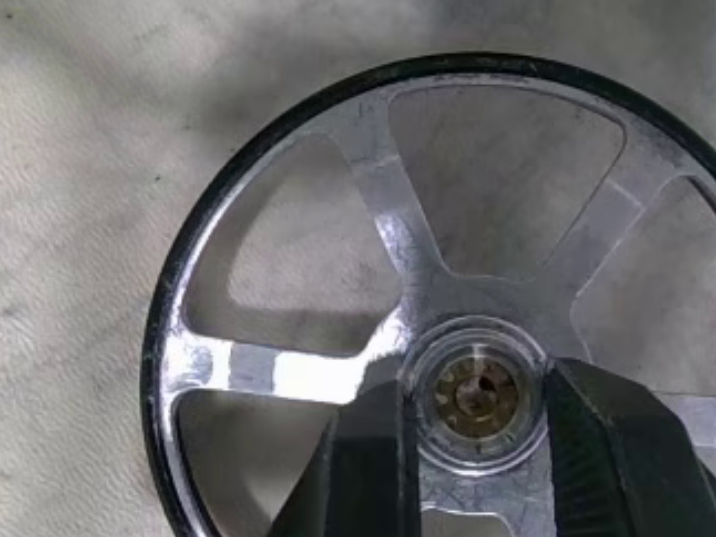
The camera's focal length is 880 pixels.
Operator: How much is the distance from the point at (338, 269) to the spoked rotor @ (471, 380), in centimeters? Leave out the unit.
Robot: 3
Operator: the camera and the spoked rotor @ (471, 380) less than 4.8 centimetres apart?
Robot: no
Operator: How far away does the point at (692, 411) sit from the point where this was shot, in centimeters? Leave out the unit.
Robot: 11
Operator: So how far away from us is the point at (191, 456) in this picture, in centimeters? Leave out the unit.
Robot: 12
Operator: How far is the point at (267, 249) to the point at (692, 411), in centimeters? Leave out the unit.
Robot: 6
Operator: Camera distance of the point at (431, 65), in centimeters? Leave out the unit.
Robot: 11
